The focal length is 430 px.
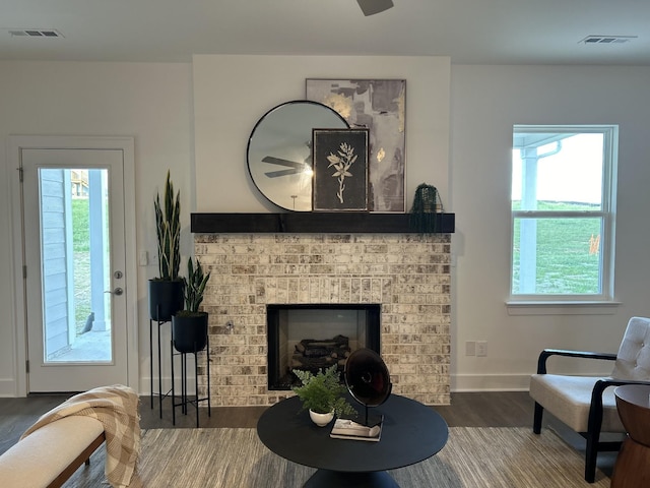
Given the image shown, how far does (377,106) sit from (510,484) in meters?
2.65

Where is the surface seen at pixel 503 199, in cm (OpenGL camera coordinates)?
(149, 37, -359)

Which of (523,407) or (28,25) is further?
(523,407)

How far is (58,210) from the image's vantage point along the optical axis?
3.48m

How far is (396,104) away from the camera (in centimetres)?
335

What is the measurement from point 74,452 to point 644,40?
4178 millimetres

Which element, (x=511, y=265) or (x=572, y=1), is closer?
(x=572, y=1)

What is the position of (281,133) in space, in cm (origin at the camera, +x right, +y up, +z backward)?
(-33, 85, -330)

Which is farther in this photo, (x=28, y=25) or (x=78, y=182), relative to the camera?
(x=78, y=182)

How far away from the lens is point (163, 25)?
280 cm

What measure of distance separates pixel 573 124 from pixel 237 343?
329 centimetres

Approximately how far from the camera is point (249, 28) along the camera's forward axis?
9.37 ft

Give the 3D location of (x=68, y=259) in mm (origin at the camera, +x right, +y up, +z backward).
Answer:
(-2098, -129, -3516)

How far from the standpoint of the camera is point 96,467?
2502 millimetres

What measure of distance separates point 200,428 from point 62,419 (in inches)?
47.5

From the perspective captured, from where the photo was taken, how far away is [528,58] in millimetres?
3385

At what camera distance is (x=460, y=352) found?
3.64 m

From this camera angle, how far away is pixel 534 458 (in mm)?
2570

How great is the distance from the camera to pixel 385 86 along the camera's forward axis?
11.0 ft

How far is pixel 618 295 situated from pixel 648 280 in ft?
0.94

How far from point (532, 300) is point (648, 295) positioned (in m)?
0.98
